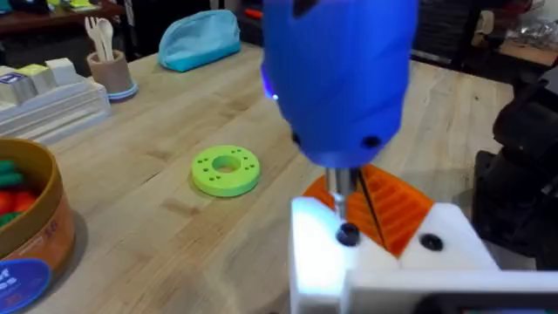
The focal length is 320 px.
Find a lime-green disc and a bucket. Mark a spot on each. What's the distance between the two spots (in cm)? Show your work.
Lime-green disc: at (225, 168), depth ≈ 43.2 cm
Bucket: at (35, 219), depth ≈ 23.8 cm
Offset in the image plane ≈ 11.6 cm
Depth offset = 43.2 − 23.8 = 19.4 cm
Total distance = √(offset in the image plane² + depth offset²) = √(11.6² + 19.4²) = 22.6 cm
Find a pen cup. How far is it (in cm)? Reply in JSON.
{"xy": [112, 73], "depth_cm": 52.9}
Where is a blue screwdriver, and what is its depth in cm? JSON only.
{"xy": [340, 79], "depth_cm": 8.8}
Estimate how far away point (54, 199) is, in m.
0.258
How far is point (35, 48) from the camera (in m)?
2.476
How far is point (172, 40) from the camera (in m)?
0.642
